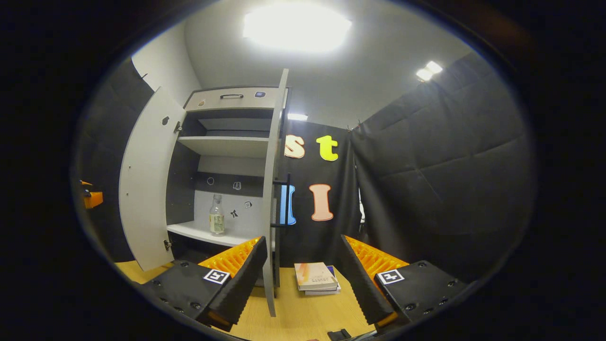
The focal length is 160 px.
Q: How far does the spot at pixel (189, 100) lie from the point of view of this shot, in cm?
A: 55.3 centimetres
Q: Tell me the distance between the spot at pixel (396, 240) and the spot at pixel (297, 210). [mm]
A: 693 millimetres
